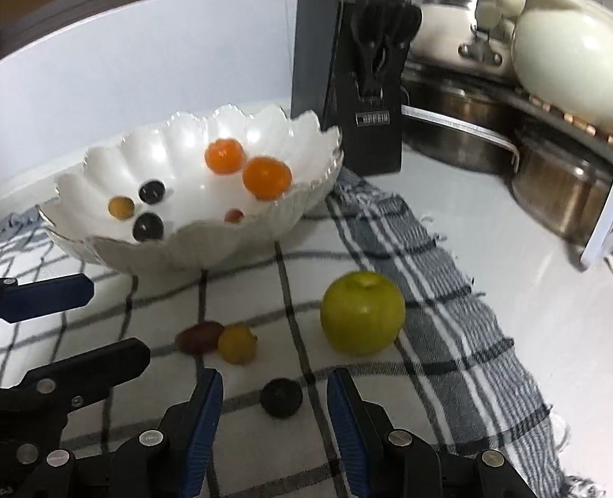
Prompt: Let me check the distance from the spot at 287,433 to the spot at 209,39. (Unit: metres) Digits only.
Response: 0.461

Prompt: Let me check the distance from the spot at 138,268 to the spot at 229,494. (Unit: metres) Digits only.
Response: 0.152

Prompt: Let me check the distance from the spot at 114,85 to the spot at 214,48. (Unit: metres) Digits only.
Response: 0.146

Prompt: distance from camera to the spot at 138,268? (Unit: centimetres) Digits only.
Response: 19.7

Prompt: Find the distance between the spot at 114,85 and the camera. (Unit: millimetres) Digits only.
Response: 349

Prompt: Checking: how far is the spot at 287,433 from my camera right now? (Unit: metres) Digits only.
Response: 0.145

